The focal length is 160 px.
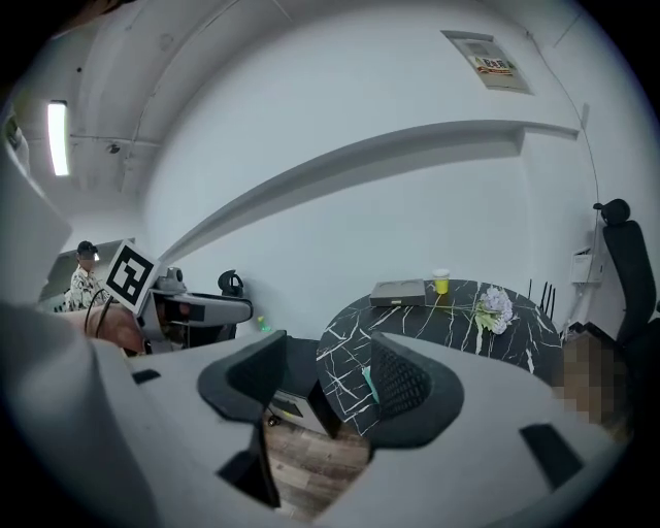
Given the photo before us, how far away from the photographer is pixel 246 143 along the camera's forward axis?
0.799 metres

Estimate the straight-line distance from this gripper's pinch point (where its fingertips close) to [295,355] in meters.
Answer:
0.862

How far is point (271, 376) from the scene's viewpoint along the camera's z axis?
7.4 cm

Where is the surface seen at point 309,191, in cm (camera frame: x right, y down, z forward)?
(-11.6, -41.2, 88.7)

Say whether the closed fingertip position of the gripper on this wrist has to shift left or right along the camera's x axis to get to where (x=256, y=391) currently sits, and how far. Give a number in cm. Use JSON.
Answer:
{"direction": "left", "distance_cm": 3.0}

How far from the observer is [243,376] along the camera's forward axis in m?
0.054

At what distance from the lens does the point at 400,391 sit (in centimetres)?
5.7

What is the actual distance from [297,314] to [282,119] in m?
1.281

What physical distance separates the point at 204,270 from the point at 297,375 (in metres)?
1.524

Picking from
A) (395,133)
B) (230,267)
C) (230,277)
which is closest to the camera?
(395,133)

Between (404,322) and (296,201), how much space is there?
0.867 m

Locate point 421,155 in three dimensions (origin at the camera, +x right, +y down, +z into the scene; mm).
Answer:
(485, -552, 659)

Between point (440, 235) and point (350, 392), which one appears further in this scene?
point (440, 235)

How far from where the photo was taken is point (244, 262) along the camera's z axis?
3.883 feet

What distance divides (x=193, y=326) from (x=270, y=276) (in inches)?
39.38

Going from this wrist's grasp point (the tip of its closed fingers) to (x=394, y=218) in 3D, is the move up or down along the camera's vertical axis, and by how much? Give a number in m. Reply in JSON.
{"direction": "up", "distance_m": 0.274}

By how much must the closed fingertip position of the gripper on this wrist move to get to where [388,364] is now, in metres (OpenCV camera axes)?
(0.037, 0.000, -0.039)

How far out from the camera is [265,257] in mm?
1097

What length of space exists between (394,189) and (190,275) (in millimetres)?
2372

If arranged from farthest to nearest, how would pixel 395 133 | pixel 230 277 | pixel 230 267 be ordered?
pixel 230 267, pixel 230 277, pixel 395 133

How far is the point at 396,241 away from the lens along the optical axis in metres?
0.794

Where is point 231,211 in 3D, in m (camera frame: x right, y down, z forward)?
(-0.781, -0.383, 1.098)

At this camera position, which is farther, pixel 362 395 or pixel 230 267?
pixel 230 267

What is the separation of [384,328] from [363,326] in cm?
8.1

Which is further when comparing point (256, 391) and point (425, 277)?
point (425, 277)

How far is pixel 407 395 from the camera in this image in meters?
0.051

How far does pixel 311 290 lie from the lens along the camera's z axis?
102.0cm
